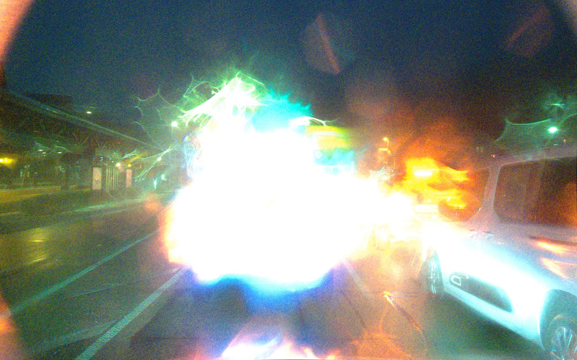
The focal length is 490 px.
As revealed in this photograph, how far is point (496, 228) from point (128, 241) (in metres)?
9.23

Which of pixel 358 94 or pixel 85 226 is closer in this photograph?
pixel 85 226

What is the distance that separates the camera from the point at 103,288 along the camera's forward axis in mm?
6612

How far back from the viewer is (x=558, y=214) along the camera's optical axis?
145 inches

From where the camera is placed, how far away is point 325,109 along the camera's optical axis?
49.7 metres

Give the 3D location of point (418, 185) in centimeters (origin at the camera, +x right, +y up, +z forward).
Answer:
(257, -17, 993)

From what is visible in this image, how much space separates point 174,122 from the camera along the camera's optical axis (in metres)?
15.3

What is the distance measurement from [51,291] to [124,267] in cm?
181

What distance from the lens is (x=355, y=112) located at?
49509 mm

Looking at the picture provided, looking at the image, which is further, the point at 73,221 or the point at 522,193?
the point at 73,221

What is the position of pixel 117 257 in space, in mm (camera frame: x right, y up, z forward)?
(-3365, -1480, 9319)

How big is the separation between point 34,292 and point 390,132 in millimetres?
43428

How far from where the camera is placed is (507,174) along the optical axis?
459 centimetres

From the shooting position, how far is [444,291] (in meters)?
6.04

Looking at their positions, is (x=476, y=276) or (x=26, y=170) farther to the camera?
(x=26, y=170)

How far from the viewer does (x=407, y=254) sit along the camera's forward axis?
10039 millimetres

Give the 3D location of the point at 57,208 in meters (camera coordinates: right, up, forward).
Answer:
(-9.96, -1.25, 20.50)

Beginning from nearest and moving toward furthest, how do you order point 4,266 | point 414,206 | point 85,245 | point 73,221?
1. point 4,266
2. point 414,206
3. point 85,245
4. point 73,221

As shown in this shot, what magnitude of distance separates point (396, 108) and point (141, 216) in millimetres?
33672

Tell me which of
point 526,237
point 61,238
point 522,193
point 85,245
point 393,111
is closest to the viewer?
point 526,237

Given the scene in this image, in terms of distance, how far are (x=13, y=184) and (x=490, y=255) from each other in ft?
183

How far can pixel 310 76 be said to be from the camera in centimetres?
4900

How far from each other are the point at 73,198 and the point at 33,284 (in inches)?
655
